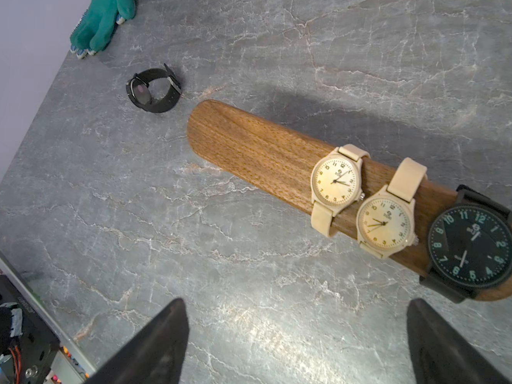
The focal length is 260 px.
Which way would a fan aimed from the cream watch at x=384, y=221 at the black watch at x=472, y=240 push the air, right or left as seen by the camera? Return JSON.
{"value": "right"}
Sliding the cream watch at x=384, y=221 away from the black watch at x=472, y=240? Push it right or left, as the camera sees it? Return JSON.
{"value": "left"}
